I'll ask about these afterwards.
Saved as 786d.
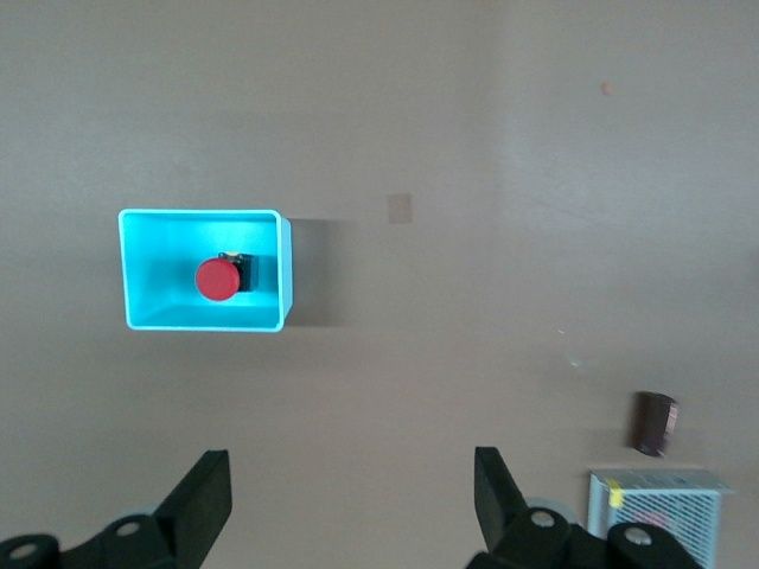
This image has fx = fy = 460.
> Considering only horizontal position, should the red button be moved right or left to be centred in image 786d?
Right.
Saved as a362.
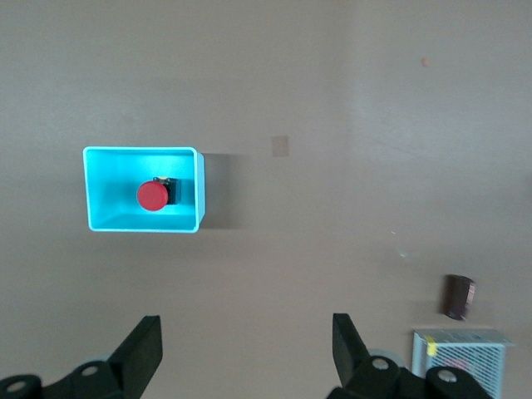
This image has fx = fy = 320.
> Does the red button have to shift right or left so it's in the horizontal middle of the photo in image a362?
Right.
